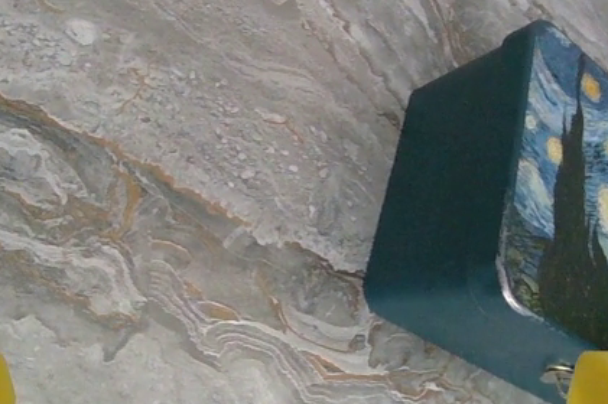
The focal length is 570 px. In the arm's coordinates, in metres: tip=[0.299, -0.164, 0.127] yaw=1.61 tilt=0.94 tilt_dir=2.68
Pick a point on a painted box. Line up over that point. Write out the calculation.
Painted box: pixel (552, 227)
Where the gripper would land: (100, 377)
Gap right in the picture ≈ 0.135 m
Gap up in the picture ≈ 0.052 m
Picture right, in the arm's axes = (cos(yaw), sin(yaw)) = (cos(1.61), sin(1.61)) = (-0.039, 0.999)
Picture up, in the arm's axes = (-sin(yaw), cos(yaw)) = (-0.999, -0.039)
Move = gap right × picture right + gap up × picture up = 0.135 × (-0.039, 0.999) + 0.052 × (-0.999, -0.039) = (-0.057, 0.133) m
New position = tip + move = (0.299, -0.164) + (-0.057, 0.133) = (0.242, -0.031) m
Length of the move = √((-0.057)² + 0.133²) = 0.145 m
Lined up already (within 0.02 m)? 0.145 ≥ 0.02, so no
